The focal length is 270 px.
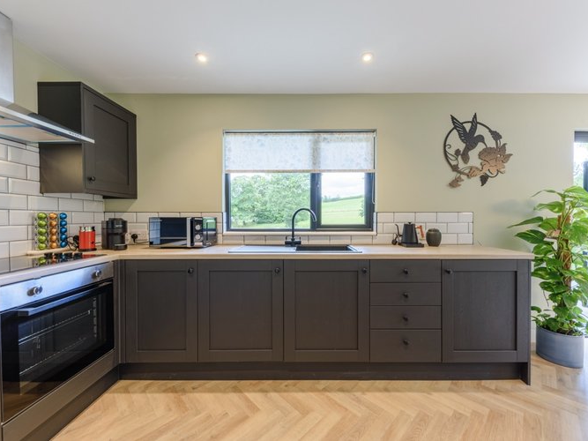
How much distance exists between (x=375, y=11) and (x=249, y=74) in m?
1.07

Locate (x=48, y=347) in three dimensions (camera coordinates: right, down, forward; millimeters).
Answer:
(-1315, 682, 1443)

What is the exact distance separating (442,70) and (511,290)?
1.74 meters

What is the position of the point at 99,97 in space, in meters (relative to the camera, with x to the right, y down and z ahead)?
(-1.50, -0.95, 2.08)

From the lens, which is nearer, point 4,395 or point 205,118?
point 4,395

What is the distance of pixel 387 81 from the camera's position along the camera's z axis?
2320 mm

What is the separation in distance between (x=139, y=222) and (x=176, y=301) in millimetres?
1034

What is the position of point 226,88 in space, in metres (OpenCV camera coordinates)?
(-0.61, -1.19, 2.43)

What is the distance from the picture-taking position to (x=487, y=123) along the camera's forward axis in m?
2.53

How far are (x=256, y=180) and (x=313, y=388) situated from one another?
1.83 m

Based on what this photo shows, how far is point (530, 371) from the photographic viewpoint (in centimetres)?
195

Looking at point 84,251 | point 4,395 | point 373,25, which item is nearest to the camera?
point 4,395

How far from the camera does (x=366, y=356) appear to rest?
194 cm

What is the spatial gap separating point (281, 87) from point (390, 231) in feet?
5.42

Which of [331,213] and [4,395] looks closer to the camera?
[4,395]

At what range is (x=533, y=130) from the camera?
8.31 feet

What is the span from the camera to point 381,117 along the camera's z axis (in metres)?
2.56

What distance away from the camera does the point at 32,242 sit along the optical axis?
1.84 metres

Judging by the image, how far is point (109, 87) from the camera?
2.42 meters

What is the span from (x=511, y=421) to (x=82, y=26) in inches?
139

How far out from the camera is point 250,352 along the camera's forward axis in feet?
6.34

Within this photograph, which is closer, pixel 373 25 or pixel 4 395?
pixel 4 395

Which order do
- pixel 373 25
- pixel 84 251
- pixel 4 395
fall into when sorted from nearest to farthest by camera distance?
pixel 4 395
pixel 373 25
pixel 84 251
